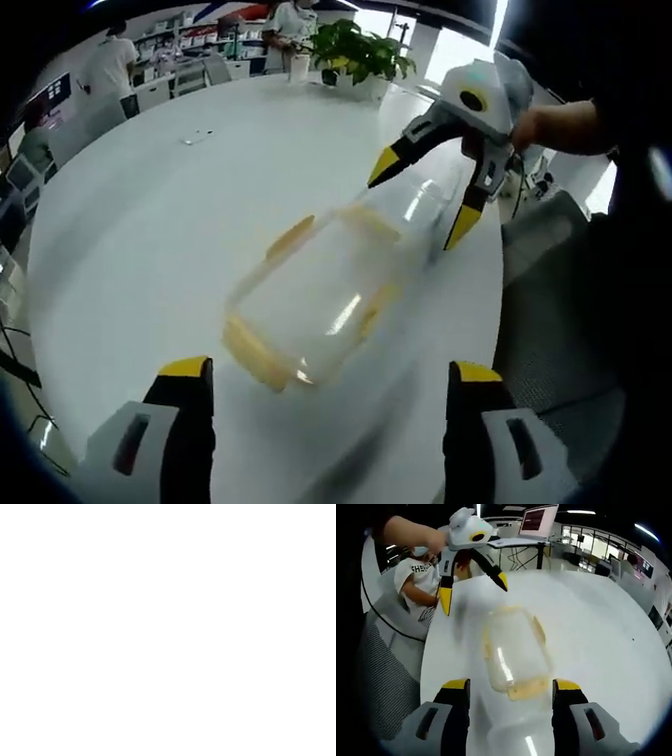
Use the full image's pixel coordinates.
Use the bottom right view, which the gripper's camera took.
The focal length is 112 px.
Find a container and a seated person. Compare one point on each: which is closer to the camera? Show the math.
Container: pixel (514, 653), depth: about 19.5 cm
Seated person: pixel (420, 582), depth: about 49.3 cm
Depths: 19.5 < 49.3
Answer: container
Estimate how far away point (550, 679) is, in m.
0.16
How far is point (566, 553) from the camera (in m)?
3.31
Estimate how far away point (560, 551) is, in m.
3.38
